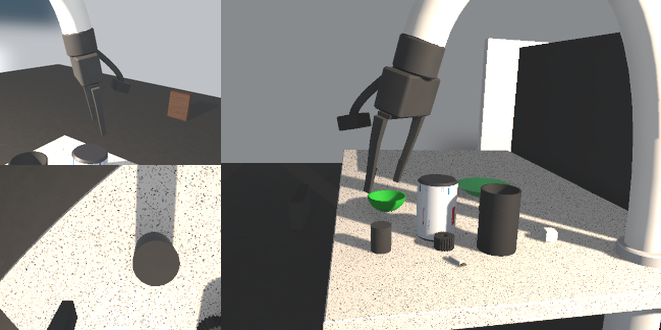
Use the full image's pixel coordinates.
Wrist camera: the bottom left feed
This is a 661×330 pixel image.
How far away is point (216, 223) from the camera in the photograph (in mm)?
188

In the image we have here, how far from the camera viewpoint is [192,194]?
0.186 m

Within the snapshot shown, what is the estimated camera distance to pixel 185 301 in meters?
0.208

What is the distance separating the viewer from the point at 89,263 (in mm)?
214

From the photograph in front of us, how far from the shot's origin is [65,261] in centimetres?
21.8

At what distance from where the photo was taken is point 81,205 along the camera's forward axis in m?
0.204
